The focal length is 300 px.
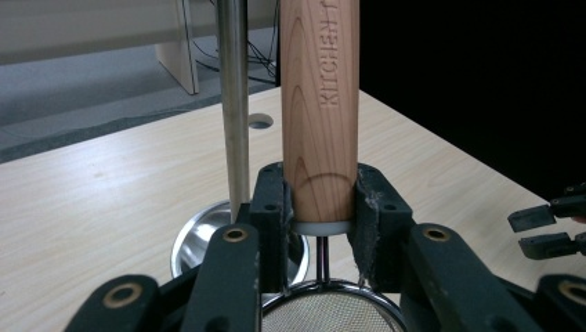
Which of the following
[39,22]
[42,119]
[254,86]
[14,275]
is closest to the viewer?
[14,275]

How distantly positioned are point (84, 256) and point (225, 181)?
176 mm

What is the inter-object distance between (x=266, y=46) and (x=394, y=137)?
1830 mm

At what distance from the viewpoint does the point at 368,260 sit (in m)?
0.086

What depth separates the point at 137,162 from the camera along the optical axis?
416mm

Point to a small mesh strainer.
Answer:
(332, 311)

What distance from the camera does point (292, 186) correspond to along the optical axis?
0.097m

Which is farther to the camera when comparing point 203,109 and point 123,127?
point 123,127

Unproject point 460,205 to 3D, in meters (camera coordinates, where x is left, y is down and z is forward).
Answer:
(-0.241, 0.056, 0.429)

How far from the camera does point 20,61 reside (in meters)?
1.242

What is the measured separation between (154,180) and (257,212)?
36.1cm

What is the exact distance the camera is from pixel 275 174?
0.108 meters

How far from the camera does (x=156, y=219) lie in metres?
0.350

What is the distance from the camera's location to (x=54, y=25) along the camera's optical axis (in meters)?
1.247

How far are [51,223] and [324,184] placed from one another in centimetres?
36.9

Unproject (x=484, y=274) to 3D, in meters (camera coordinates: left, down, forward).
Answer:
(-0.039, 0.022, 0.060)

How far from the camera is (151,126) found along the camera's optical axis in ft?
1.572

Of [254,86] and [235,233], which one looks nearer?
[235,233]
